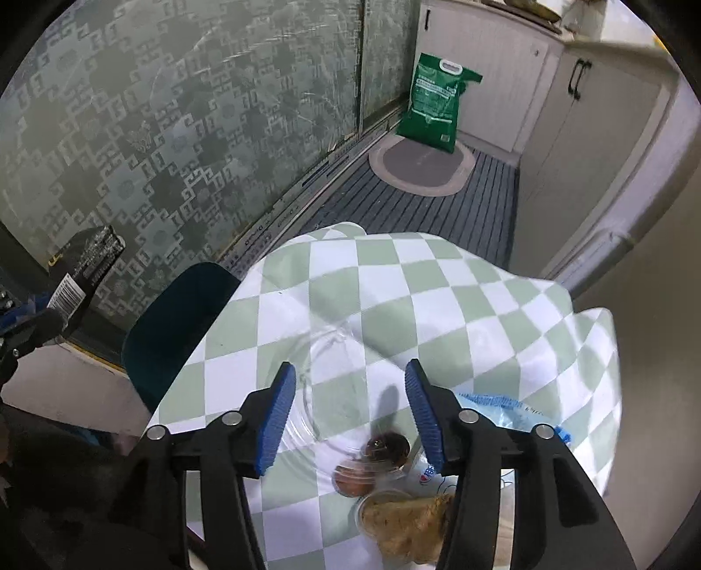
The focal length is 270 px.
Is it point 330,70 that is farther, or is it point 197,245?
point 330,70

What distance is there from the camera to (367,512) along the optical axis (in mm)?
96

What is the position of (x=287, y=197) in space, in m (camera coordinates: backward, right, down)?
(-0.668, -0.165, -0.259)

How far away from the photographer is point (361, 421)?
12.8 cm

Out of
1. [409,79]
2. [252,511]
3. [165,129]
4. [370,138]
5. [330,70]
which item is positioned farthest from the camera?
[409,79]

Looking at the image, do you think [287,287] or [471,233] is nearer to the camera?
[287,287]

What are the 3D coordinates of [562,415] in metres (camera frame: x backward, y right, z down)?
(-0.113, 0.130, 0.072)

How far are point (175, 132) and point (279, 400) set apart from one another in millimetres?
429

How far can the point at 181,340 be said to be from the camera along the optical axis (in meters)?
0.414

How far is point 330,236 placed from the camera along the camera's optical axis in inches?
8.50

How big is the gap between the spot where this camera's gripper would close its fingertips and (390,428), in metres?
0.038

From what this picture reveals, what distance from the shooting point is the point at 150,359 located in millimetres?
346

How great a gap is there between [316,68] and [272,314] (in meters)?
0.642

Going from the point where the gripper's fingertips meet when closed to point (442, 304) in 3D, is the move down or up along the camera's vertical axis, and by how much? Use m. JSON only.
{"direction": "up", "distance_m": 0.031}

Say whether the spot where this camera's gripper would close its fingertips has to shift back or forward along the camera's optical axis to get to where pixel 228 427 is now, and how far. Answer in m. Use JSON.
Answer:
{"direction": "back", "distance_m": 0.060}

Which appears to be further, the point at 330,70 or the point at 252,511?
the point at 330,70

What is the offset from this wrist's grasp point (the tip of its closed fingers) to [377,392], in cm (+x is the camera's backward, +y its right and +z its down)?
(-0.6, 1.4, 1.5)

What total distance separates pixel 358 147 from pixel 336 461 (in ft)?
3.175

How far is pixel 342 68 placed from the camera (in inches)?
21.35

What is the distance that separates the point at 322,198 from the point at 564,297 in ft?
2.472

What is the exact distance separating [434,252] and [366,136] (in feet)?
2.912

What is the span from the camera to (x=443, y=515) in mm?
78

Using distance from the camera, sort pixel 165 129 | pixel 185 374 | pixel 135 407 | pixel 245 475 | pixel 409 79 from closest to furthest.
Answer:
1. pixel 245 475
2. pixel 185 374
3. pixel 165 129
4. pixel 135 407
5. pixel 409 79

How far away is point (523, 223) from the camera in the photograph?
65.3cm

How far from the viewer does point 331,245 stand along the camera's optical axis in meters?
0.173

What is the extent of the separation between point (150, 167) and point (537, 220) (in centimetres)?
81.0

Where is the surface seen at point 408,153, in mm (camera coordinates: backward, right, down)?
(-976, 241, -583)
